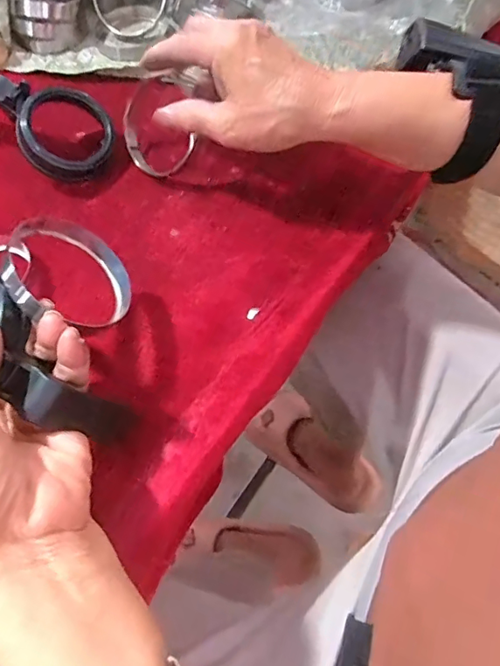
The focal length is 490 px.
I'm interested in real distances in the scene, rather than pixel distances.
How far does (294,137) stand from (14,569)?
25.7cm

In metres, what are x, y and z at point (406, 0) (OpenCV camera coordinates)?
(0.148, -0.325, 0.470)

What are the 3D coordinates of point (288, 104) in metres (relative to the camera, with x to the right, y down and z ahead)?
(0.020, -0.131, 0.272)

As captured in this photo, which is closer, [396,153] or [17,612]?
[17,612]

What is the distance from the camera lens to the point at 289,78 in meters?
0.28

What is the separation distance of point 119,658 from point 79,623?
2.0 cm

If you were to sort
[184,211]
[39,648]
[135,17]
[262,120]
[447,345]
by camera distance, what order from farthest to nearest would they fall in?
[135,17] > [447,345] > [184,211] > [262,120] > [39,648]

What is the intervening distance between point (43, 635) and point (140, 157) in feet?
1.00

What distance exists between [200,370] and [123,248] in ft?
0.35

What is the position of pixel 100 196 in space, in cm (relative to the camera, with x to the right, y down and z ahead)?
(-11.5, -10.5, 35.5)

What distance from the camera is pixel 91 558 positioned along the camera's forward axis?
0.21 m

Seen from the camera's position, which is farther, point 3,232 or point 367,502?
point 367,502

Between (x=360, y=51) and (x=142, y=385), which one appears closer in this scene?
(x=142, y=385)

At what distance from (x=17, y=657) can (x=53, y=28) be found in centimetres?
49.1

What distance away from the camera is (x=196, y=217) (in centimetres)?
34.8

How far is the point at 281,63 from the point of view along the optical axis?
0.28m

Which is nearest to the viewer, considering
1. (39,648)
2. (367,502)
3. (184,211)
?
(39,648)

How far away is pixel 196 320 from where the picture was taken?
0.31 m

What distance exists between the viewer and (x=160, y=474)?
0.27 metres

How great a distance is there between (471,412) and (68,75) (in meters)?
0.45

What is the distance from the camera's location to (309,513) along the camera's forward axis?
0.94 metres

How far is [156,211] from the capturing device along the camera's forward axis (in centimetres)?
35.1

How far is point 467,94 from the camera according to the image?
0.28 meters
